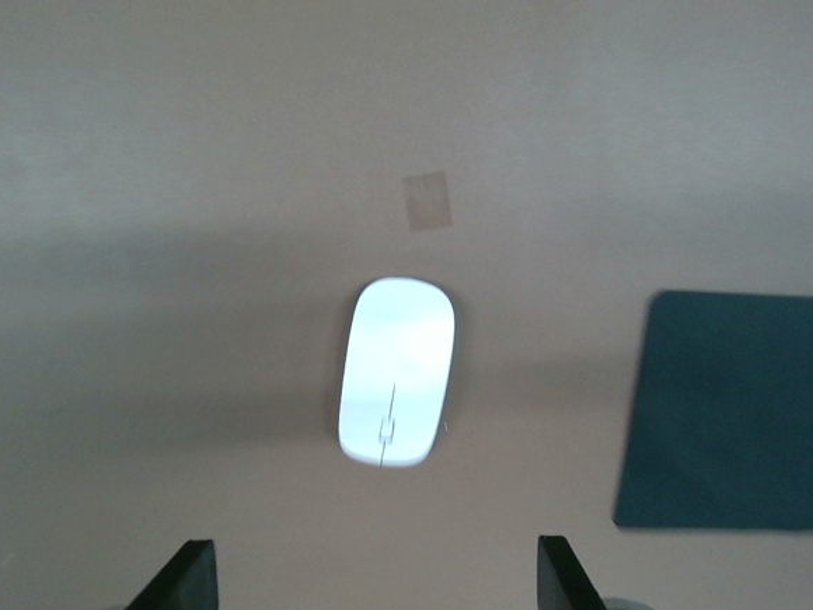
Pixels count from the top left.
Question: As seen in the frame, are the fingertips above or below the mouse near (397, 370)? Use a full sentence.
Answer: The fingertips appear below the mouse near (397, 370) in the frame.

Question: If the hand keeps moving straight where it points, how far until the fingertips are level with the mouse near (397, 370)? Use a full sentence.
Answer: Along the tool axis, the mouse near (397, 370) sits beyond the tool tip by 15.5 cm.

